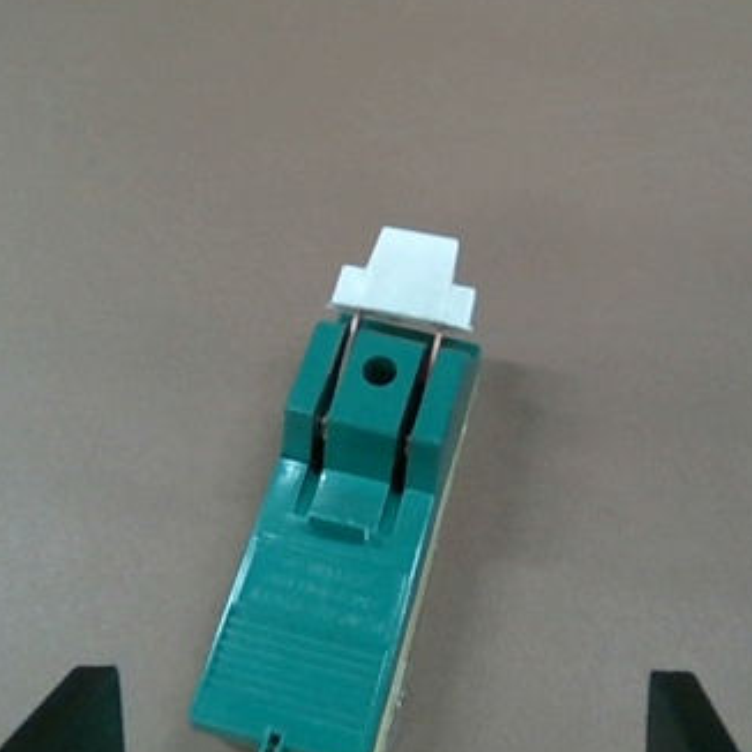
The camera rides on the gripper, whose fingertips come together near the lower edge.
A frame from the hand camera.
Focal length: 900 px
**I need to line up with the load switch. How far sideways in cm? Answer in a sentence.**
My estimate is 1.1 centimeters to the left.

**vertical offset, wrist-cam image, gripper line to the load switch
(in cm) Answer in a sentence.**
Offset is 1.3 centimeters up.

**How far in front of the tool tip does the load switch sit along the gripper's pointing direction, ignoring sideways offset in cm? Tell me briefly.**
Estimated 5.9 centimeters.

